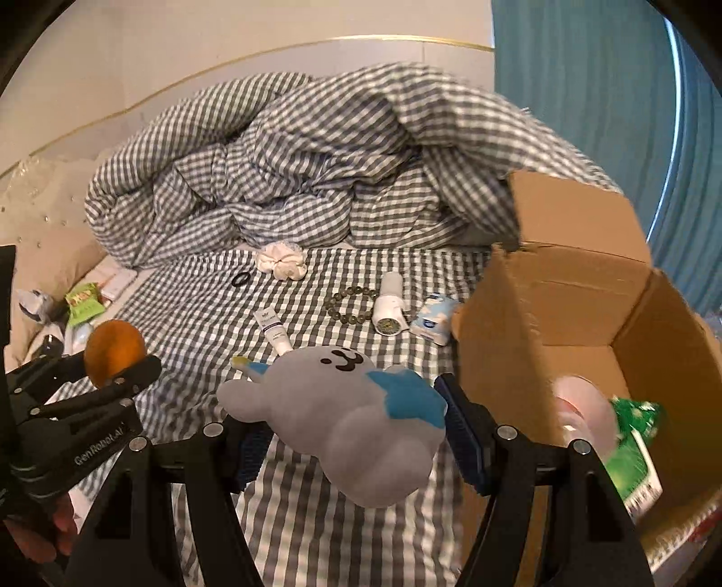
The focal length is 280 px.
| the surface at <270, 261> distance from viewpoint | 18 in |
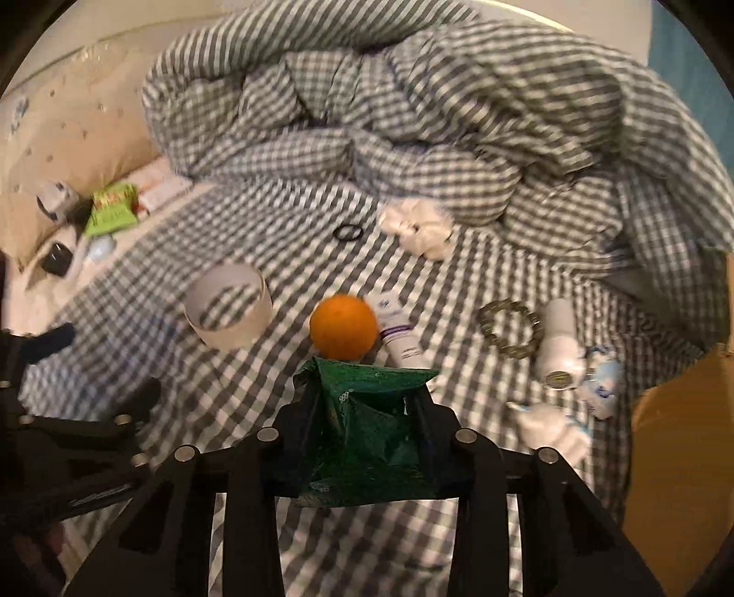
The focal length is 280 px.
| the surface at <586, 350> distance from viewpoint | 10 in |
